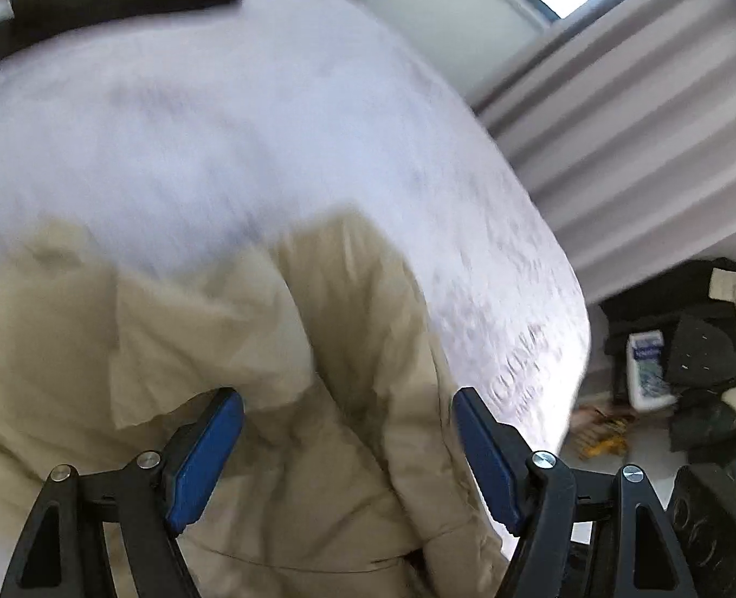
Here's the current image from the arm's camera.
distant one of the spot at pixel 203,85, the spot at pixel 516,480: the spot at pixel 203,85
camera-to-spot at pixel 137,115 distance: 10.3 inches
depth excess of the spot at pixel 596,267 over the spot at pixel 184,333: 35.8 inches
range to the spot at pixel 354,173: 15.4 inches
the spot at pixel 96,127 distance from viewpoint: 9.1 inches
